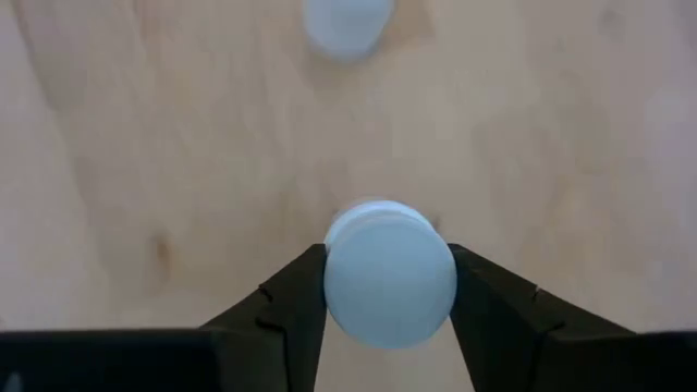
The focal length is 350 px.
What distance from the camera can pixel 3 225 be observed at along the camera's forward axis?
0.153 meters

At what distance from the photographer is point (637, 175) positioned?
0.191 metres

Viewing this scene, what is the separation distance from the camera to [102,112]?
0.162 m

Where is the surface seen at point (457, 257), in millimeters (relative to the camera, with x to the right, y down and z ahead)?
(29, 16, 94)

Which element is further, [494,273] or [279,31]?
[279,31]

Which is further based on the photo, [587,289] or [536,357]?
[587,289]

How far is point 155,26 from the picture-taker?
0.169 metres

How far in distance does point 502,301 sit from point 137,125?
0.553 ft

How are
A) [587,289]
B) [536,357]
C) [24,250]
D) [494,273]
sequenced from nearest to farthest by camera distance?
[536,357], [494,273], [24,250], [587,289]

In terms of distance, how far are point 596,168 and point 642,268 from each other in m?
0.058

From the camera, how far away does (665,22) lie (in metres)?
0.202

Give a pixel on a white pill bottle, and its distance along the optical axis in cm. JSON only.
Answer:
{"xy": [389, 272], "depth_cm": 8.7}

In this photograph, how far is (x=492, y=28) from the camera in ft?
0.620

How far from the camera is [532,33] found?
192 millimetres

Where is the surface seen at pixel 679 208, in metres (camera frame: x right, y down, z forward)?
(0.180, 0.006, 0.192)

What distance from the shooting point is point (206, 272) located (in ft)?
0.530

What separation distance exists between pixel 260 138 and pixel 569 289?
173 mm

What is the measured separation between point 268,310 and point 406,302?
37 mm
